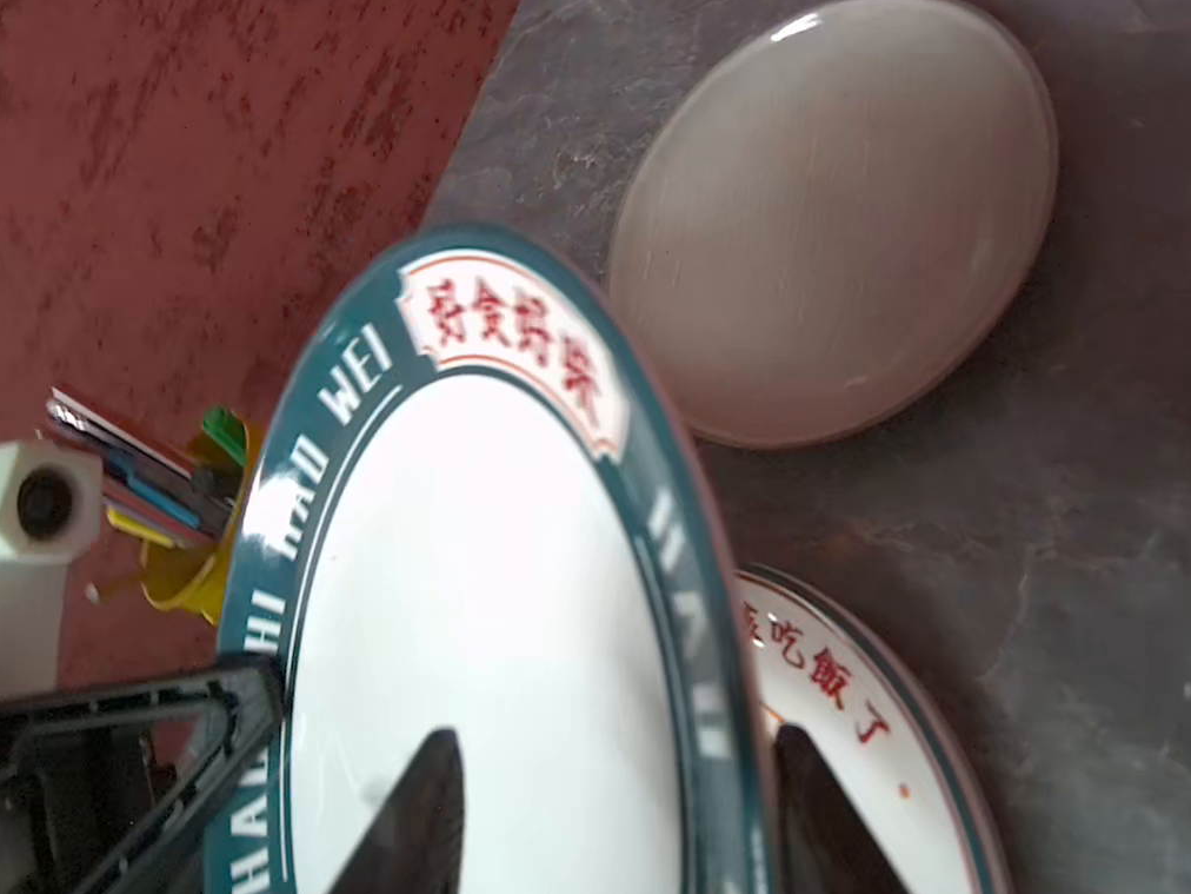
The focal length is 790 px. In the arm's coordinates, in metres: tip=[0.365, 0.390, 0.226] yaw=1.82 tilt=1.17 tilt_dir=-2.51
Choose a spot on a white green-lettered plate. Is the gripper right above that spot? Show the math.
White green-lettered plate: at (480, 554)
Going straight down, the gripper lands at: (692, 793)
Error right in the image ~ -0.049 m
Error up in the image ~ 0.040 m
Image right, in the arm's axes = (cos(yaw), sin(yaw)) = (cos(1.82), sin(1.82)) = (-0.247, 0.969)
Image up, in the arm's axes = (-sin(yaw), cos(yaw)) = (-0.969, -0.247)
Move = error right * image right + error up * image up = -0.049 * (-0.247, 0.969) + 0.040 * (-0.969, -0.247) = (-0.027, -0.057) m
Target = tip + move = (0.365, 0.390) + (-0.027, -0.057) = (0.338, 0.333) m
Length of the move = sqrt((-0.027)**2 + (-0.057)**2) = 0.063 m
Lined up (within 0.02 m)? 0.063 >= 0.02, so no
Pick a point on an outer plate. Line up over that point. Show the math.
Outer plate: at (465, 318)
Going straight down, the gripper lands at: (692, 793)
Error right in the image ~ -0.034 m
Error up in the image ~ 0.075 m
Image right, in the arm's axes = (cos(yaw), sin(yaw)) = (cos(1.82), sin(1.82)) = (-0.247, 0.969)
Image up, in the arm's axes = (-sin(yaw), cos(yaw)) = (-0.969, -0.247)
Move = error right * image right + error up * image up = -0.034 * (-0.247, 0.969) + 0.075 * (-0.969, -0.247) = (-0.064, -0.051) m
Target = tip + move = (0.365, 0.390) + (-0.064, -0.051) = (0.301, 0.339) m
Length of the move = sqrt((-0.064)**2 + (-0.051)**2) = 0.082 m
Lined up before moving (within 0.02 m)? 0.082 >= 0.02, so no
